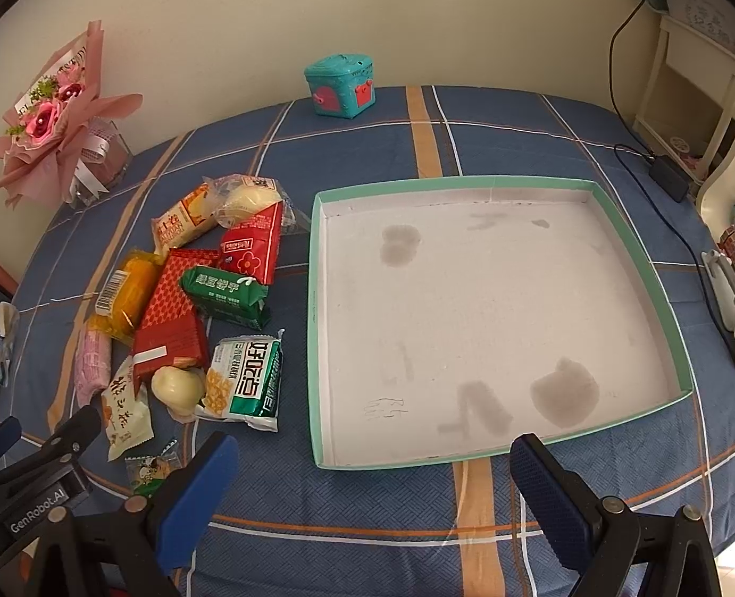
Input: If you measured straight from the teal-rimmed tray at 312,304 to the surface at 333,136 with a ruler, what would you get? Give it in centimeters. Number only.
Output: 27.1
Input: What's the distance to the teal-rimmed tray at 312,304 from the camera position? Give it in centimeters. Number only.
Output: 22.5
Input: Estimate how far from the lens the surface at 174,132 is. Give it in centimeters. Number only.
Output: 52.8
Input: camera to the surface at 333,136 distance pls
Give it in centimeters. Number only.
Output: 38.8
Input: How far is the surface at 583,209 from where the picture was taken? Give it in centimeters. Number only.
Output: 28.4
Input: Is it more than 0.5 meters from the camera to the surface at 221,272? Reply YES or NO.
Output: NO
